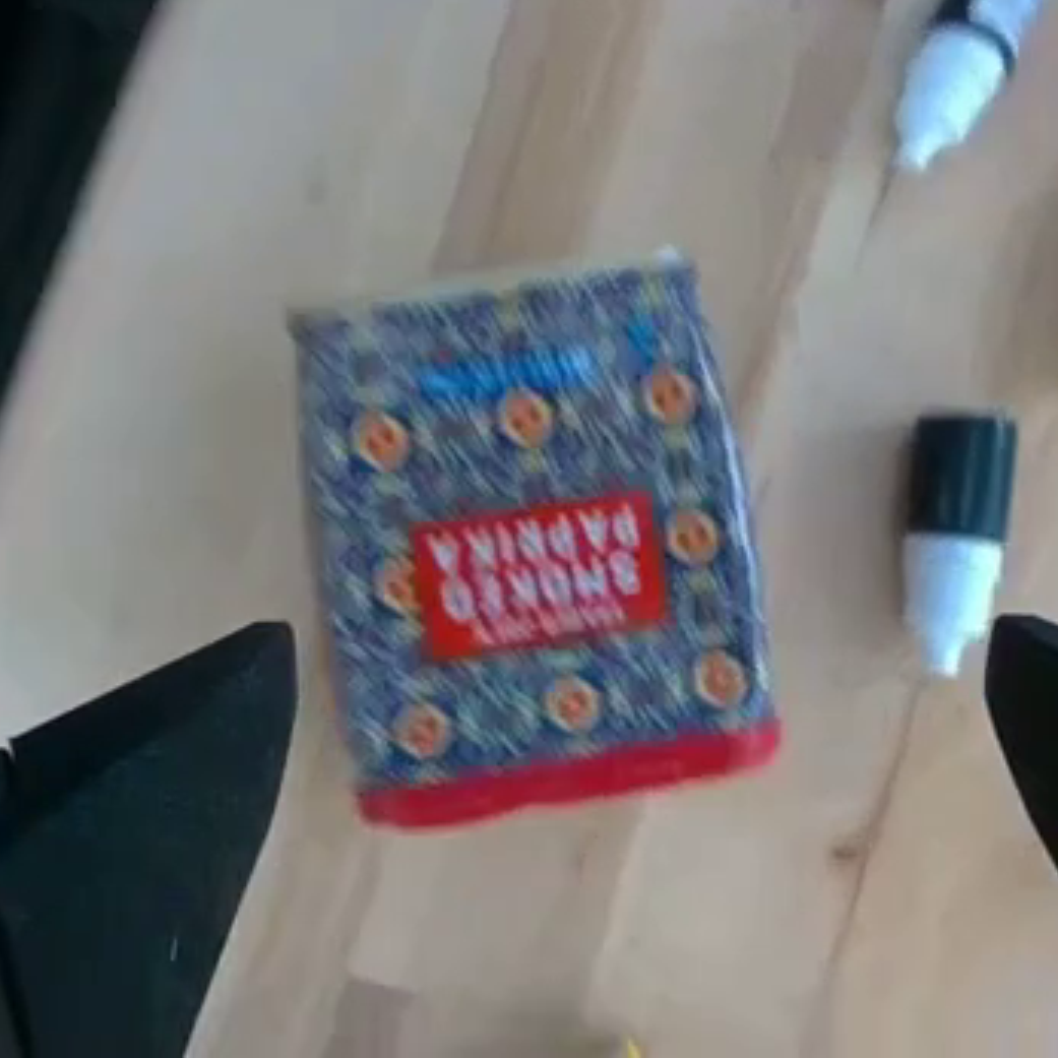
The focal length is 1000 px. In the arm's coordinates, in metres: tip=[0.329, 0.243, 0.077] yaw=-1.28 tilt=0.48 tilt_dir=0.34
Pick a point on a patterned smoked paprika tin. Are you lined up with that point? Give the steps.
Patterned smoked paprika tin: at (522, 464)
Going straight down, the gripper lands at: (651, 659)
Error right in the picture ≈ -0.020 m
Error up in the picture ≈ 0.029 m
Picture right, in the arm's axes = (cos(yaw), sin(yaw)) = (cos(-1.28), sin(-1.28)) = (0.287, -0.958)
Picture up, in the arm's axes = (-sin(yaw), cos(yaw)) = (0.958, 0.287)
Move = error right · picture right + error up · picture up = -0.020 · (0.287, -0.958) + 0.029 · (0.958, 0.287) = (0.022, 0.027) m
New position = tip + move = (0.329, 0.243) + (0.022, 0.027) = (0.351, 0.270) m
Length of the move = √(0.022² + 0.027²) = 0.035 m
Lined up (within 0.02 m)? 0.035 ≥ 0.02, so no
